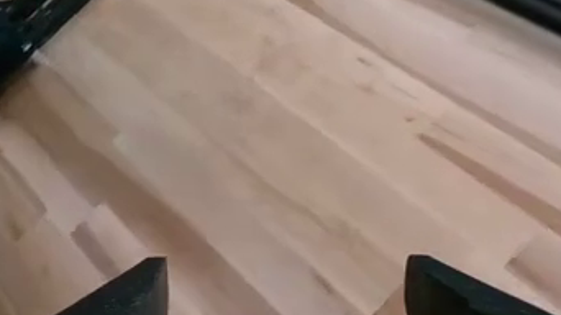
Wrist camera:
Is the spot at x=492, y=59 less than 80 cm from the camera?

Yep.

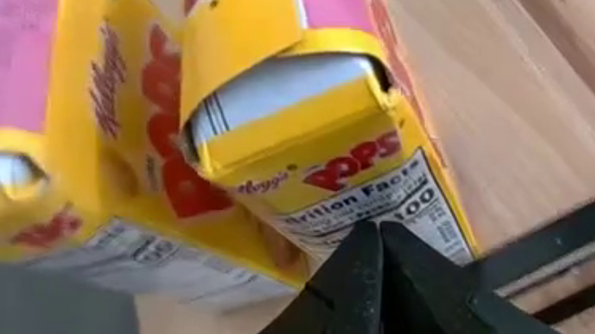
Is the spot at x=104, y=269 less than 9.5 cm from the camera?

Nope.

